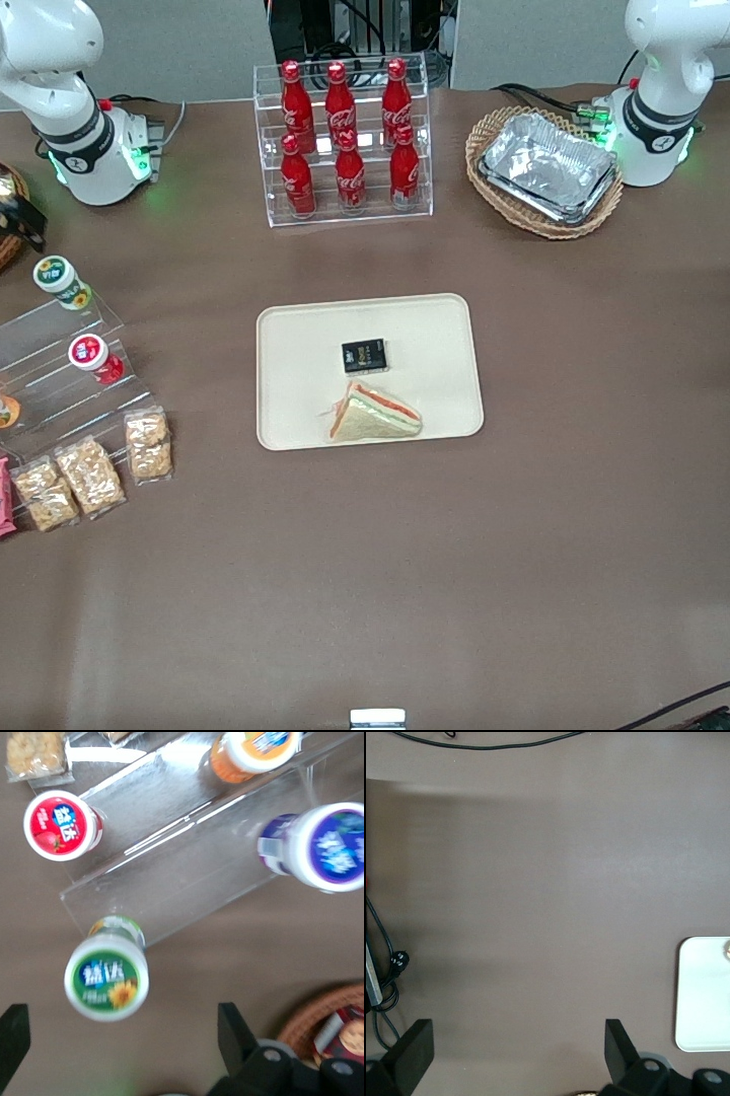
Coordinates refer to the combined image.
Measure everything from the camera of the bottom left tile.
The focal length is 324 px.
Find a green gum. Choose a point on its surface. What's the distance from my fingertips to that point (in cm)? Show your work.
Where the fingertips would meet: pixel (126, 1006), depth ≈ 15.5 cm
Green gum: pixel (106, 975), depth ≈ 20.5 cm
Forward = object depth - fingertip depth = 20.5 - 15.5 = 5.0 cm
Right of the fingertips ≈ -1.6 cm
Down from the fingertips ≈ -0.2 cm
Distance = √(forward² + right² + down²) = √(5.0² + (-1.6)² + (-0.2)²) = 5.3 cm
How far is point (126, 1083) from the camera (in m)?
0.481
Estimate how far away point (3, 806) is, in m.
0.417
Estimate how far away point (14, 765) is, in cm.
35.8
